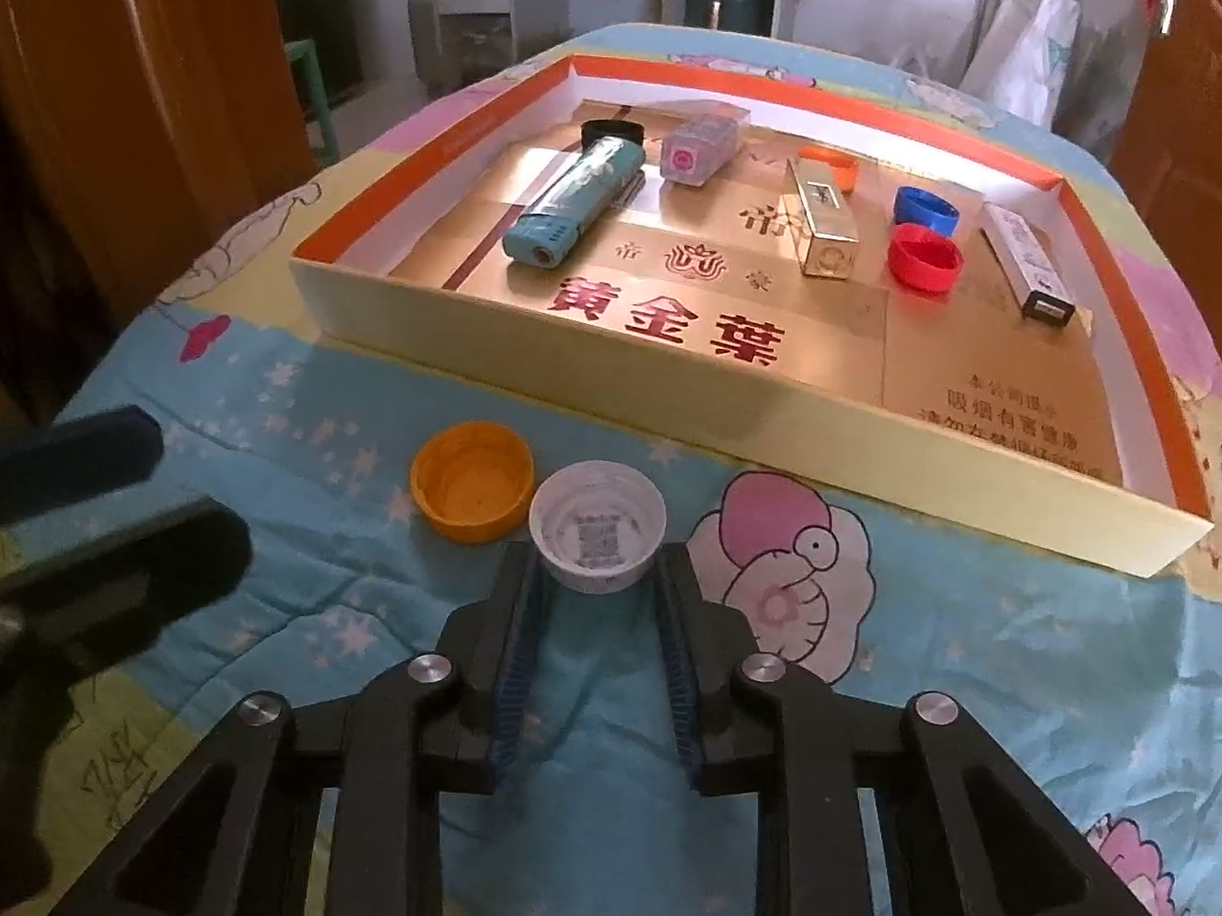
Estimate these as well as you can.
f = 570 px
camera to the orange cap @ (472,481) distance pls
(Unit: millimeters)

Close to 137 millimeters.

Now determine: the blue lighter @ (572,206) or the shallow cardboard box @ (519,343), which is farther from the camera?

The blue lighter, I'd say.

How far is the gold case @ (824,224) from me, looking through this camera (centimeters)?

Roughly 17.9 centimeters from the viewpoint.

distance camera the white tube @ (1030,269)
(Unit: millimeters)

Approximately 182 millimeters.

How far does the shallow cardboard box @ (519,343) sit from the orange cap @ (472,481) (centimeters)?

My estimate is 3.7 centimeters.

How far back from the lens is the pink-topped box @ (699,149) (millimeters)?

It's about 215 millimeters away.

